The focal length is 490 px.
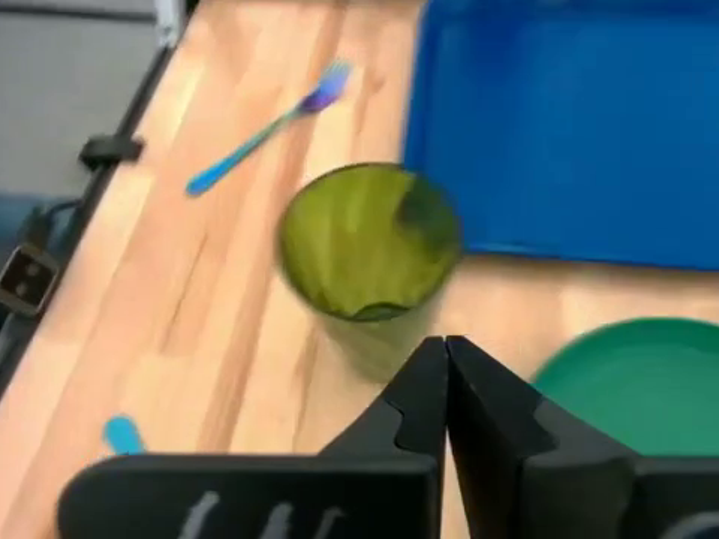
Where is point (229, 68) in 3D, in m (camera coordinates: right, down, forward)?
(-0.134, -0.210, 0.517)

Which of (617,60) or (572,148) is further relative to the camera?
(617,60)

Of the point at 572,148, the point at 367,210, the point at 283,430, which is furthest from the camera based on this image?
the point at 572,148

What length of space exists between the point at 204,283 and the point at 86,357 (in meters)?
0.101

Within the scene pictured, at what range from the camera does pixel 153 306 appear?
393 millimetres

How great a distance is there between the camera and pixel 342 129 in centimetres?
46.3

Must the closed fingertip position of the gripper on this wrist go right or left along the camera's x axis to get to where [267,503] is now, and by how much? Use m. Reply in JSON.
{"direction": "left", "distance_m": 0.025}

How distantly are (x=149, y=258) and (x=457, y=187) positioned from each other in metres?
0.267

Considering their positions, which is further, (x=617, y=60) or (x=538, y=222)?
(x=617, y=60)

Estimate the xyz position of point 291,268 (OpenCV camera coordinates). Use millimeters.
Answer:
(-32, 0, 232)

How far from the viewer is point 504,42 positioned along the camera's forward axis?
1.636ft

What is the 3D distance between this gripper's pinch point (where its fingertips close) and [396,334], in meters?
0.122

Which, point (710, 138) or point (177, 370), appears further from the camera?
point (710, 138)

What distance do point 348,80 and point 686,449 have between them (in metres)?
0.429

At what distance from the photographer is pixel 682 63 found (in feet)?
1.519

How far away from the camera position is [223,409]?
0.349 metres

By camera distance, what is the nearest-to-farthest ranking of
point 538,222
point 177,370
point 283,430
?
point 283,430 → point 177,370 → point 538,222

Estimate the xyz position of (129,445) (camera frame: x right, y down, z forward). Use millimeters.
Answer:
(-157, 121, 342)

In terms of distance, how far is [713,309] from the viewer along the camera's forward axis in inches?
13.59

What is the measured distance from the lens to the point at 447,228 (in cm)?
23.4

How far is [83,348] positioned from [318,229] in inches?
9.50

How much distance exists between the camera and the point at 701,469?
0.033 metres

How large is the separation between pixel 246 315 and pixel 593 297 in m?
0.268

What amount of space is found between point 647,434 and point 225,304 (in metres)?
0.317

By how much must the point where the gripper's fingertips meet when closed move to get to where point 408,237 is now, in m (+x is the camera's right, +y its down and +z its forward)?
(0.009, -0.037, 0.159)

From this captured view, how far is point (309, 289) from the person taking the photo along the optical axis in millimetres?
250

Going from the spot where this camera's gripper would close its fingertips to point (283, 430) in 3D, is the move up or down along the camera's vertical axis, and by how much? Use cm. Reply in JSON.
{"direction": "down", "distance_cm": 9.2}
